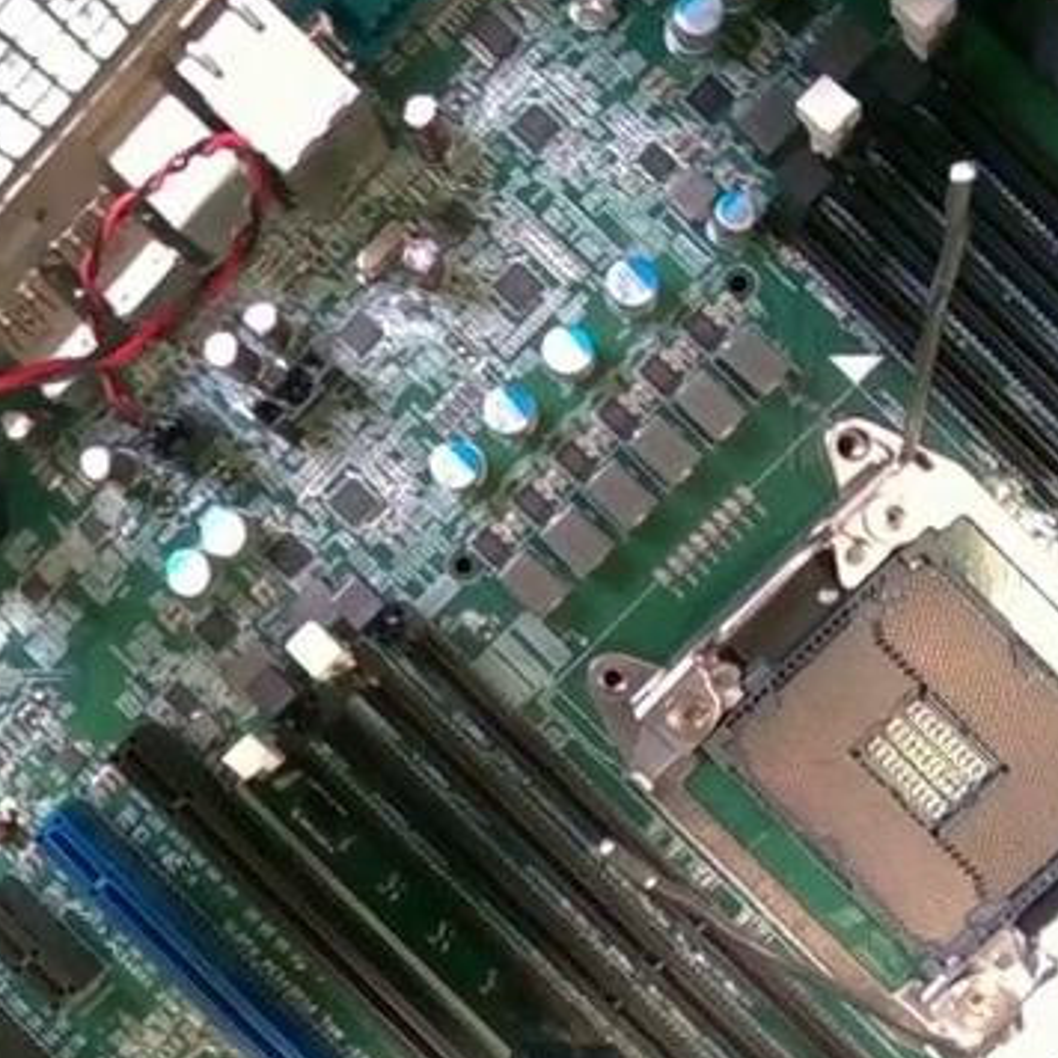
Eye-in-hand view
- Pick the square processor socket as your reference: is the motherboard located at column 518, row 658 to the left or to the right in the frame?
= left
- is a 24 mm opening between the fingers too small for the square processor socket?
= yes
